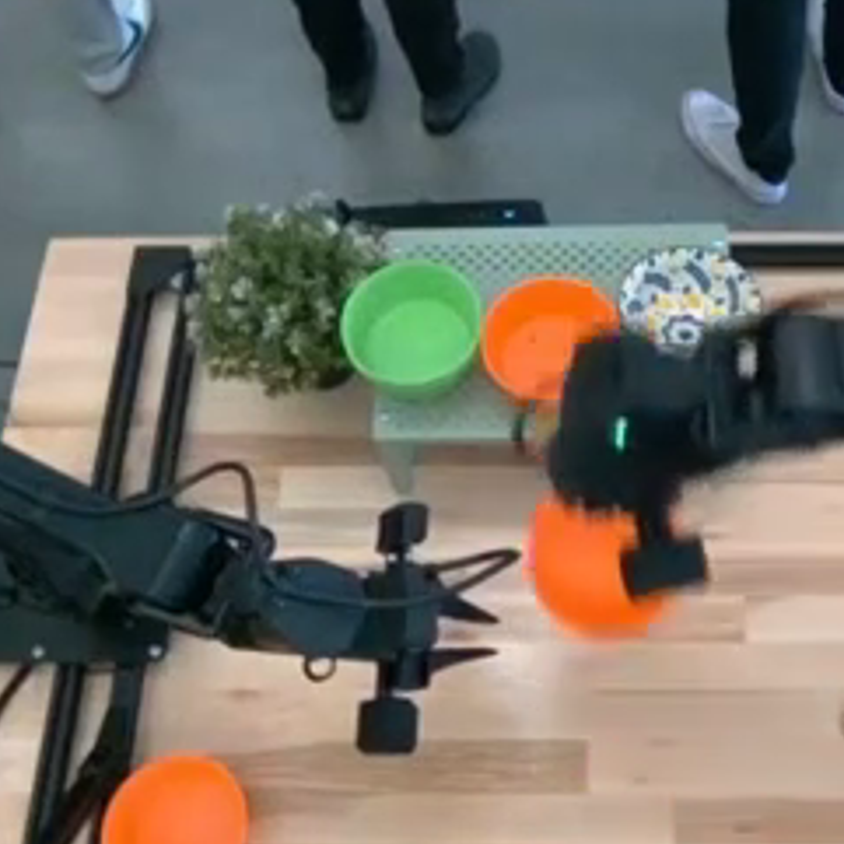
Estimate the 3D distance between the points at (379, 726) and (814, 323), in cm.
42.1
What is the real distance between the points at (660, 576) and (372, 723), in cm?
24.0
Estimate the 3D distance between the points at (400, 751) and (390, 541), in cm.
15.3
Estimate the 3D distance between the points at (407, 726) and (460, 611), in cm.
10.1
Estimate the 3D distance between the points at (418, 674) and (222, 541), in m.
0.173
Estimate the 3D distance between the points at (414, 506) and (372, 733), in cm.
16.7
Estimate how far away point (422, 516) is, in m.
0.842
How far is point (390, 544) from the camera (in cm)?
84.2
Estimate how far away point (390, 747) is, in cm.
78.7
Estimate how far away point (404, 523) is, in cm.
83.8
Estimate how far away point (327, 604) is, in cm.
71.4
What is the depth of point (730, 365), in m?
0.649
